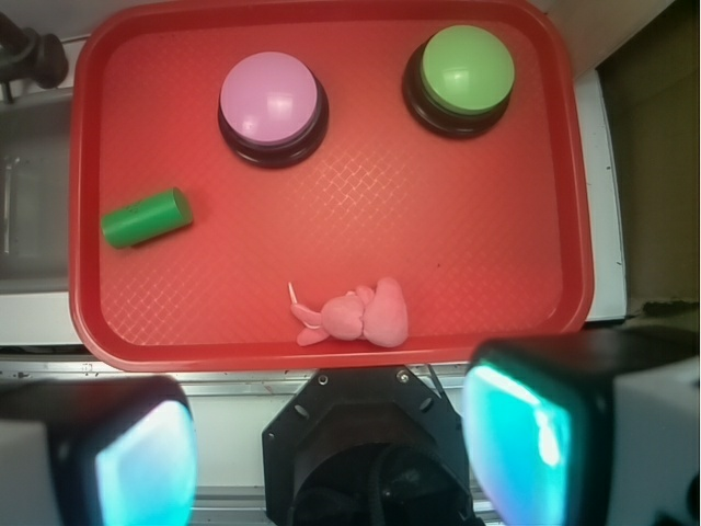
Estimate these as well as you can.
(1) Need depth of the spot at pixel (552, 215) from the camera.
1. 28.7 cm
2. 7.3 cm
3. 11.5 cm
4. 18.2 cm
Solution: 1. 28.7 cm
(2) What's the distance to the spot at pixel (558, 319) from the camera position?
1. 5.9 cm
2. 27.7 cm
3. 12.8 cm
4. 60.1 cm
Solution: 2. 27.7 cm
(3) the spot at pixel (428, 324) further than 20 cm from cam
1. Yes
2. No
Solution: 1. Yes
(4) Depth reading at the spot at pixel (582, 204)?
1. 15.7 cm
2. 27.4 cm
Solution: 2. 27.4 cm
(5) How far off is the spot at pixel (53, 105) from whoever took this picture?
1. 49.6 cm
2. 27.7 cm
Solution: 2. 27.7 cm
(6) Tell me the distance between the spot at pixel (582, 204) and the spot at pixel (558, 319).
1. 9.3 cm
2. 53.5 cm
3. 29.8 cm
4. 16.6 cm
Solution: 1. 9.3 cm
(7) In this picture, how far from the camera is the spot at pixel (329, 54)?
1. 56.7 cm
2. 7.6 cm
3. 14.9 cm
4. 29.0 cm
Solution: 4. 29.0 cm
